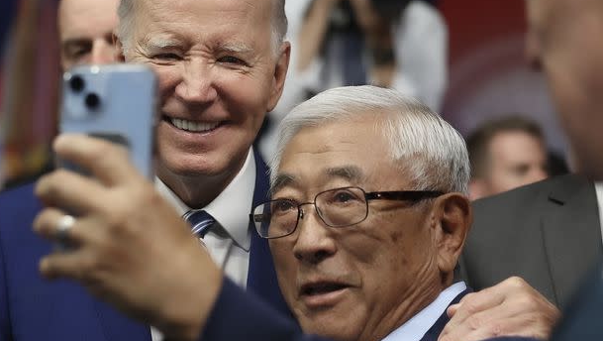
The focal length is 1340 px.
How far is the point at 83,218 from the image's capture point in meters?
1.29

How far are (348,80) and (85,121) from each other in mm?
3343

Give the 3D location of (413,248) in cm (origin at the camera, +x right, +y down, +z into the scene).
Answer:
(23, 16, 280)

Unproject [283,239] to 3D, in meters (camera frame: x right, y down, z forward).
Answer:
(-0.04, 0.15, 2.84)

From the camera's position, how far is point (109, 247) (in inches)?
50.7

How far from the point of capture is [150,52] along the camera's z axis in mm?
2928

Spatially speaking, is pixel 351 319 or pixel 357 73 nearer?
pixel 351 319

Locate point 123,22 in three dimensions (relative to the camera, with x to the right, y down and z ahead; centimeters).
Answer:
(-41, -34, 306)

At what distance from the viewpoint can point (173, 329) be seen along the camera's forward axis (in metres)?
1.34

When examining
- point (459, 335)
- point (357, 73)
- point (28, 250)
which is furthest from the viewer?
point (357, 73)

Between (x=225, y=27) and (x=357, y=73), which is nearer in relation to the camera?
(x=225, y=27)

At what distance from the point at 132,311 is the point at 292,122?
165cm

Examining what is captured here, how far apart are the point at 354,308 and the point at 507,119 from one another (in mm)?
2566

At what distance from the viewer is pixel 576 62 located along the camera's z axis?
1.32 meters

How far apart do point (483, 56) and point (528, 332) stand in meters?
3.02

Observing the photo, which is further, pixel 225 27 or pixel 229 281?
pixel 225 27

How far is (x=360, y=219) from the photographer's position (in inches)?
110

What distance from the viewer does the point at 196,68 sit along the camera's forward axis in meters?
2.90

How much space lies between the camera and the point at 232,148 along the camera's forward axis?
296 centimetres

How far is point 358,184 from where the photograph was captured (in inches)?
110

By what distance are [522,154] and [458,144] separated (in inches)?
88.2

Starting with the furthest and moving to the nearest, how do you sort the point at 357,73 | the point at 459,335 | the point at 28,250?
the point at 357,73, the point at 28,250, the point at 459,335

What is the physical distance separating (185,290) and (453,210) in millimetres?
1594
